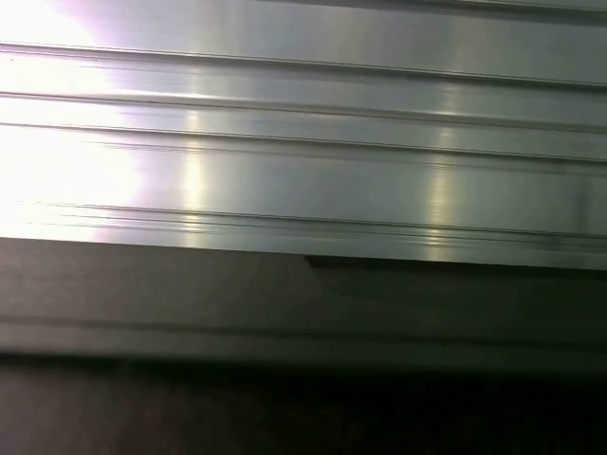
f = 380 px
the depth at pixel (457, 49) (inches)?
7.5 in from the camera.
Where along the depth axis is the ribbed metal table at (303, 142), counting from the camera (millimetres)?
Depth: 203 mm.
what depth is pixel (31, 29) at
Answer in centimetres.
Around 18.9 cm.
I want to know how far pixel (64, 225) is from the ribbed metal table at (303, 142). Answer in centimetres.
I'd say 14.7 cm.
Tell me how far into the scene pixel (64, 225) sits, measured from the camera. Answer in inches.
Approximately 8.5 in.
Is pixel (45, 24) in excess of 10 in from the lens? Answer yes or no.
no
